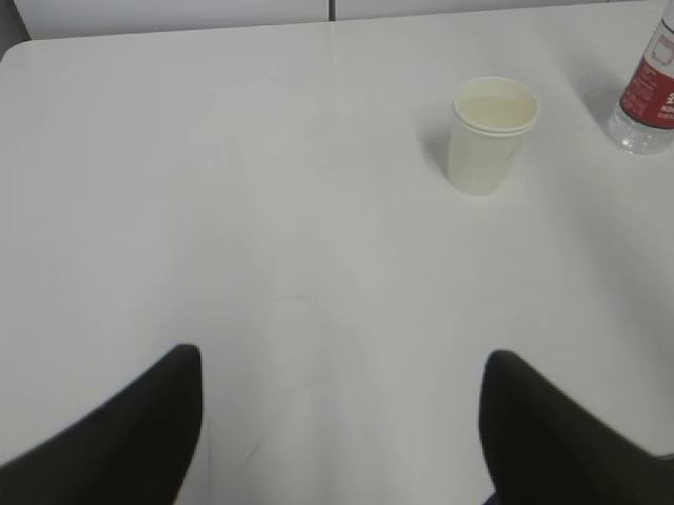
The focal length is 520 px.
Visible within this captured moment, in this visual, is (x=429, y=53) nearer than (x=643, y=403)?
No

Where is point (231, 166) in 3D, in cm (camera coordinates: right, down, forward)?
(-9.6, -6.3, 47.2)

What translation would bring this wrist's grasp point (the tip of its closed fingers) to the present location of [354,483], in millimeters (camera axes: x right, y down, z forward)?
(8, 111, 179)

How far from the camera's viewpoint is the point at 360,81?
1.837 feet

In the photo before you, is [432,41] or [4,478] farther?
[432,41]

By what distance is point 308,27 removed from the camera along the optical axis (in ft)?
2.07

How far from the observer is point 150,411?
9.0 cm

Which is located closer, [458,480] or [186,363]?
[186,363]

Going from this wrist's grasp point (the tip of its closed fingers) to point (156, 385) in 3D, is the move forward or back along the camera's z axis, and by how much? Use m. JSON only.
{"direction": "back", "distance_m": 0.024}

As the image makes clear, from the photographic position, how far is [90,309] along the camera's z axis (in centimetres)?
37.5

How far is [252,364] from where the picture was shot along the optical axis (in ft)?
1.14

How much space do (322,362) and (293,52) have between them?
0.39 meters

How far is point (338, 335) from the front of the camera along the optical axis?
0.36m

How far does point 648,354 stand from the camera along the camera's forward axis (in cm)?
35.0

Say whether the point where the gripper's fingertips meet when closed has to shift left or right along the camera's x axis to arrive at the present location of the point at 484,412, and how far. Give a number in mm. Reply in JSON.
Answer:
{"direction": "right", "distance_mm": 31}

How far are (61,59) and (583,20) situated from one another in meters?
0.61

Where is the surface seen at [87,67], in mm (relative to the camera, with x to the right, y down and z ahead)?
(-273, -184, 574)

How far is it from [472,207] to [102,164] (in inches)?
13.04

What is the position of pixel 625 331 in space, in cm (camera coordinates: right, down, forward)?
(19.9, 6.7, 36.1)

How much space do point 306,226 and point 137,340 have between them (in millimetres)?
153

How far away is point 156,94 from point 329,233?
0.863 feet

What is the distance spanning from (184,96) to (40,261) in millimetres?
226

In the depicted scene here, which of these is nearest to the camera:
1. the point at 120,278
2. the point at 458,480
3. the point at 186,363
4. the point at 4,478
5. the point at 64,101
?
the point at 4,478

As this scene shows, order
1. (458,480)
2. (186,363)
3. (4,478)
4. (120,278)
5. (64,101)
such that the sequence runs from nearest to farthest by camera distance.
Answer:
(4,478) < (186,363) < (458,480) < (120,278) < (64,101)

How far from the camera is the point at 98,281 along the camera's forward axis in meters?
0.39

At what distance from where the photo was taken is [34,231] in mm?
421

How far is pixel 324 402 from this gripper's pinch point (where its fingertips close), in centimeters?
22.3
